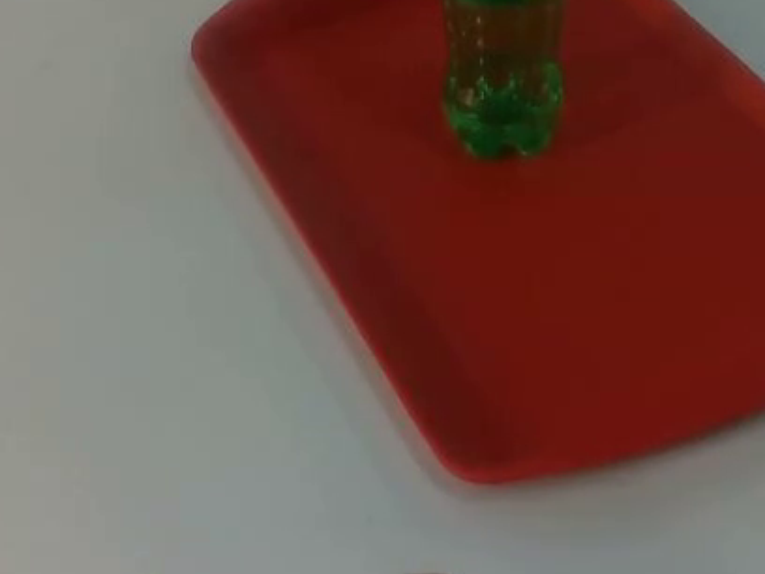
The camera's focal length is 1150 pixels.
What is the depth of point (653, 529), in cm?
44.7
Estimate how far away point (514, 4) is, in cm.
51.1
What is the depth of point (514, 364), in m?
0.498
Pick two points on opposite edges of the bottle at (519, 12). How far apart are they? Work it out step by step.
Actual span ≈ 5.5 cm
Edge pixels: (445, 12), (563, 12)
Apparent span = 563 - 445 = 118 px
